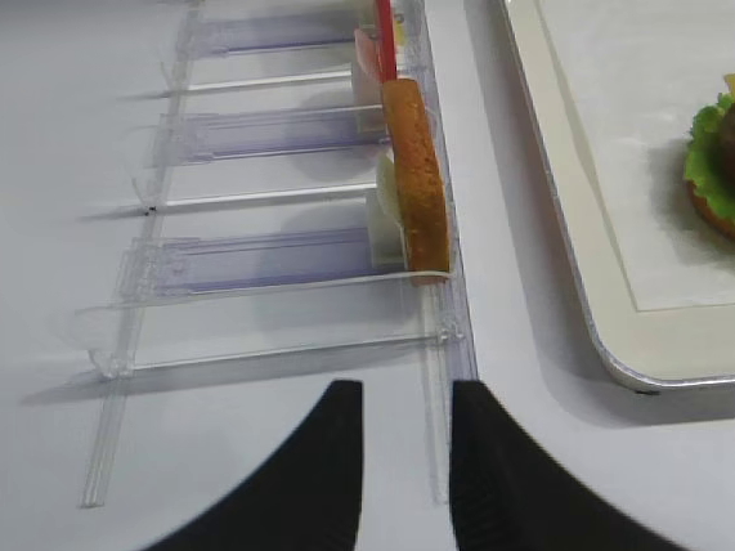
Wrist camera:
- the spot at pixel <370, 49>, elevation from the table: 0.056 metres
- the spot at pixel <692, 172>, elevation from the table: 0.026 metres
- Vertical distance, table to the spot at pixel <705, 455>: 0.000 metres
